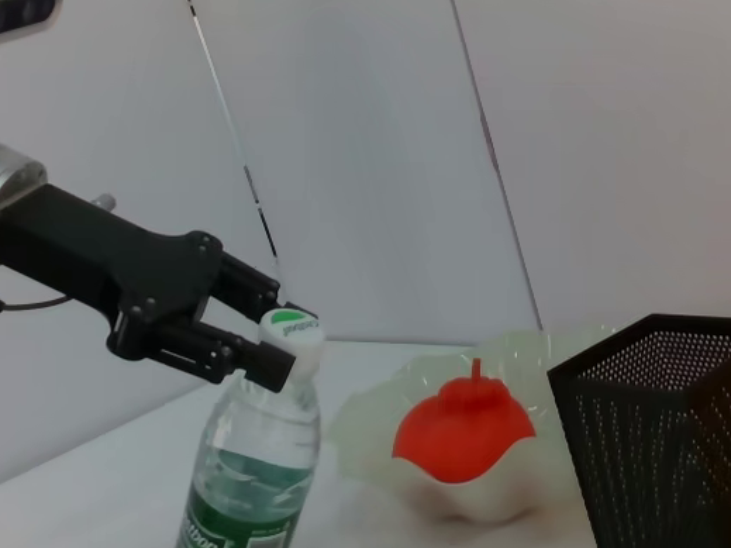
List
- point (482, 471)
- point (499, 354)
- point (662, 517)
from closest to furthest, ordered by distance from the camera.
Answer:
1. point (662, 517)
2. point (482, 471)
3. point (499, 354)

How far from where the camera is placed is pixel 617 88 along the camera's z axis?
61.2cm

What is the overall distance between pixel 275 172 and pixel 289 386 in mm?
608

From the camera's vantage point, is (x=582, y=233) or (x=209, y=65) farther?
(x=209, y=65)

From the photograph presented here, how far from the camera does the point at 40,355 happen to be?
2.975 ft

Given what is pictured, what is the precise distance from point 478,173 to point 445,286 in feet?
0.444

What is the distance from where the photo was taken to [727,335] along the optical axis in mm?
377

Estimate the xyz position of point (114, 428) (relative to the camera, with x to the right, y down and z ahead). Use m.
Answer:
(-0.281, 0.174, 0.952)

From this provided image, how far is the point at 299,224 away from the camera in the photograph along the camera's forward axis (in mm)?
1001

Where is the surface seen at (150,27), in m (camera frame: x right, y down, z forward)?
(-0.243, -0.278, 0.973)

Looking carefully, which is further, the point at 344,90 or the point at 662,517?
the point at 344,90

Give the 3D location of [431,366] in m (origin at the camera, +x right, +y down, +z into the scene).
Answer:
(0.049, 0.069, 0.631)

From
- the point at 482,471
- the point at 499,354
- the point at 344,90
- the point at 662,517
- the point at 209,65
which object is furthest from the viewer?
the point at 209,65

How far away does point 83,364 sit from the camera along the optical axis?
933 millimetres

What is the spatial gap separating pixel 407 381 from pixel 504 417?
0.460 feet

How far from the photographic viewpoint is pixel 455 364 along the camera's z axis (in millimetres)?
629

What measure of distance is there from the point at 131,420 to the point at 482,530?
586mm

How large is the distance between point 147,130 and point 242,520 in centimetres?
64.9

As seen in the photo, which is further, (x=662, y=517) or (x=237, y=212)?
(x=237, y=212)

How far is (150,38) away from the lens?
97.2cm

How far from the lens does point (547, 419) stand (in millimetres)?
587

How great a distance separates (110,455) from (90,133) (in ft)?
1.148

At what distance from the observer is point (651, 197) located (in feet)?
2.048
